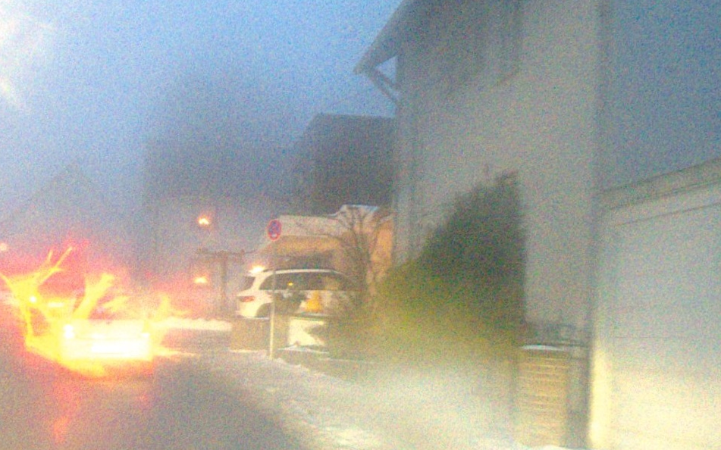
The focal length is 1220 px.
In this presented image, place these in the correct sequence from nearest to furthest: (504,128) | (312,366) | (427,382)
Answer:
(427,382), (504,128), (312,366)

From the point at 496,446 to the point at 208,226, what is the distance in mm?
48177

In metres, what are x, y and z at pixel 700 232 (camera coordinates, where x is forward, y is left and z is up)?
(10.18, -2.72, -0.07)

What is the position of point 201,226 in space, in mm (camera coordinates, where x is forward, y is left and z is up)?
(59022, 7722, -81)

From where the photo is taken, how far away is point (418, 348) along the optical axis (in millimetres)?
16416

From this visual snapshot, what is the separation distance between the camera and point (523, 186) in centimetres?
1816

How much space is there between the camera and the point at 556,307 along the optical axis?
16.5m

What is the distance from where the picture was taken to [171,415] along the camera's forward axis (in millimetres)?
14346

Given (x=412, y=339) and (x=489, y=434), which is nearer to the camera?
(x=489, y=434)

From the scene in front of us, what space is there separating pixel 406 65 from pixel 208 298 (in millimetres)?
33718

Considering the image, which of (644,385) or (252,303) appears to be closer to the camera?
(644,385)

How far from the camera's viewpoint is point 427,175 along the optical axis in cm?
2439

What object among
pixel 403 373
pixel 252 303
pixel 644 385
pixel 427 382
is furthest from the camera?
pixel 252 303

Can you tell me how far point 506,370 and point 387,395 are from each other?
277 cm

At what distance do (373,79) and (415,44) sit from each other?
124cm

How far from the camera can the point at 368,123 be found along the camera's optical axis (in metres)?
33.5

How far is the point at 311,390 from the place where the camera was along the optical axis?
663 inches

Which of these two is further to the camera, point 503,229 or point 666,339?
point 503,229

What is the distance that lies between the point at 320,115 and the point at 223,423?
20304 mm

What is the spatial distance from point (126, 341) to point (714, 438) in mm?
11651

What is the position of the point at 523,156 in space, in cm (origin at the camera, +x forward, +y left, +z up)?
(1823, -236, 94)

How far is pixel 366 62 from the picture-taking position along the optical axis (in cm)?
2682

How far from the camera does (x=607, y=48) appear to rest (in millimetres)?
14921
